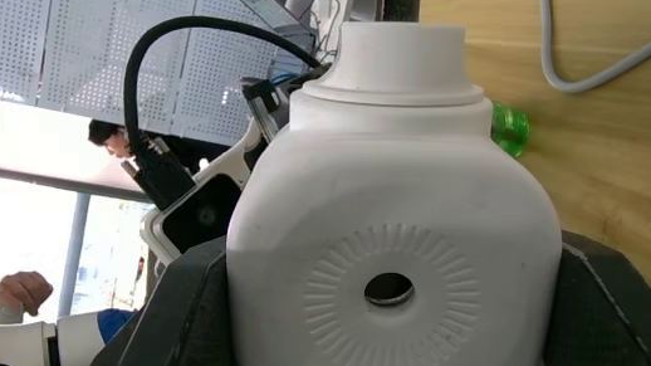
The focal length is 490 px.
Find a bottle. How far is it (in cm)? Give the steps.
Pixel: (395, 245)
Endpoints: (229, 228), (558, 228)
Size in pixels = 558 - 229 = 329 px
Real size: about 5.4 cm
Distance from the camera = focal length * real size / size in pixels = 490 * 5.4 / 329 = 8.0 cm
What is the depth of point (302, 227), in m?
0.08
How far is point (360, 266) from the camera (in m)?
0.08
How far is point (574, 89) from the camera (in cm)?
34.6
